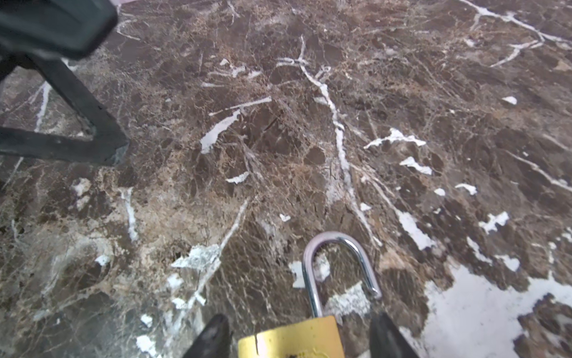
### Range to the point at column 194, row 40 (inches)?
12.4

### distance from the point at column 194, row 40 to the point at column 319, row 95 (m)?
0.168

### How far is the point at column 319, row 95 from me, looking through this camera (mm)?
245

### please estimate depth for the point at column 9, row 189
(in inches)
8.6

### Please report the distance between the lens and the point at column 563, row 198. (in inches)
6.7

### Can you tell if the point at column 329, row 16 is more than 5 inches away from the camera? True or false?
True

